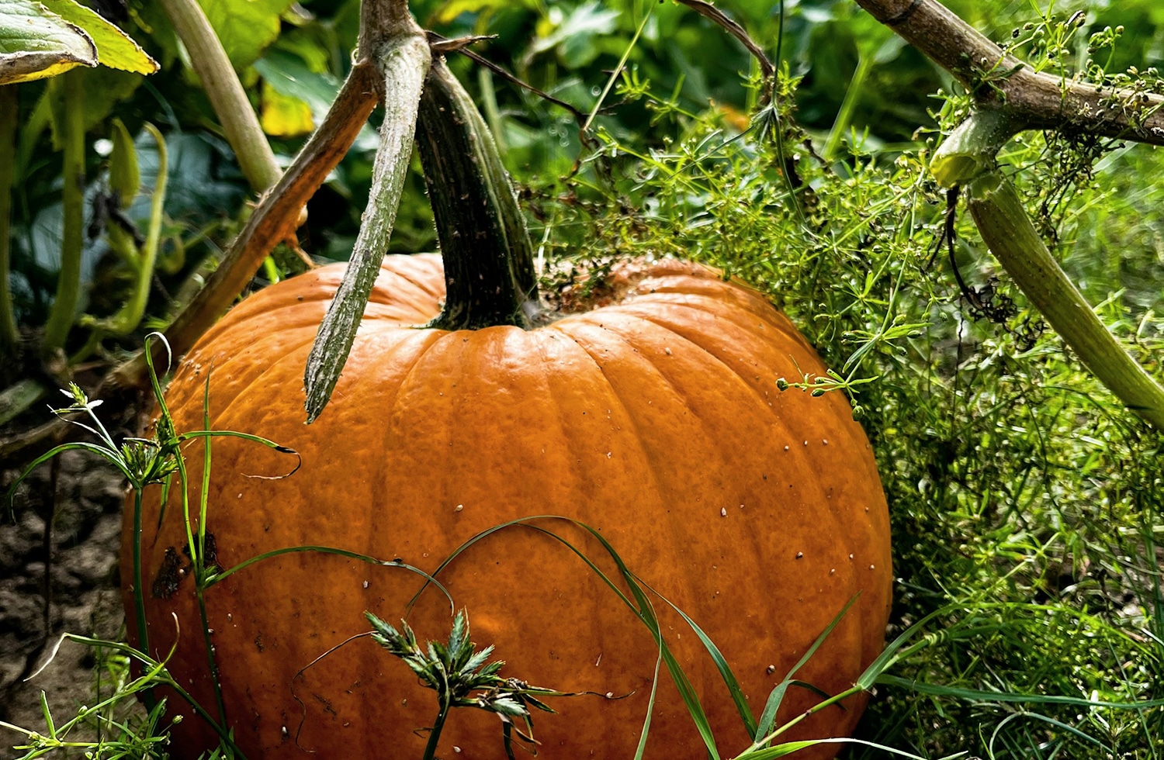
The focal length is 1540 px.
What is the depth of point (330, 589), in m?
0.572
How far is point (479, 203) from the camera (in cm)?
64.6
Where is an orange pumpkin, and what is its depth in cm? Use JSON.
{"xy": [507, 453], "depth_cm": 57.7}
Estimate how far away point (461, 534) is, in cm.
56.7
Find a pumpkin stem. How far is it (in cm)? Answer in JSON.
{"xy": [472, 213], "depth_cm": 64.8}
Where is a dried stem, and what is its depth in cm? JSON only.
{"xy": [377, 215], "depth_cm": 52.8}
